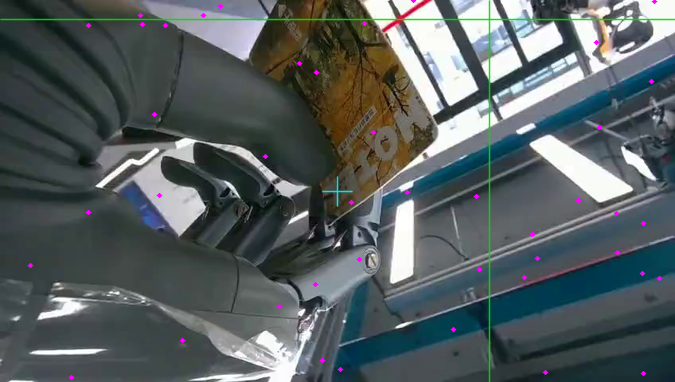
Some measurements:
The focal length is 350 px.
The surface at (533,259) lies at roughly 2.11 metres from the camera.
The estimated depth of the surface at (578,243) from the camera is 1.97 metres.
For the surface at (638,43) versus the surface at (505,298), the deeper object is the surface at (505,298).
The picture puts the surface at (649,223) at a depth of 1.80 metres.
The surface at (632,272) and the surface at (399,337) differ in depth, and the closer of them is the surface at (632,272).
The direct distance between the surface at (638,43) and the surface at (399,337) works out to 2.10 metres.
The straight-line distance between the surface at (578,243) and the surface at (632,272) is 0.29 metres.
